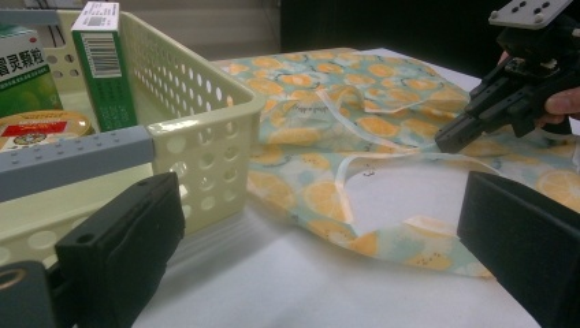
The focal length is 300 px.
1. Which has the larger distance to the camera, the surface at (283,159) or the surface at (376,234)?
surface at (283,159)
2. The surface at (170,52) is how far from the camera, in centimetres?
25
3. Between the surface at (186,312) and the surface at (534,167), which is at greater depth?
surface at (534,167)
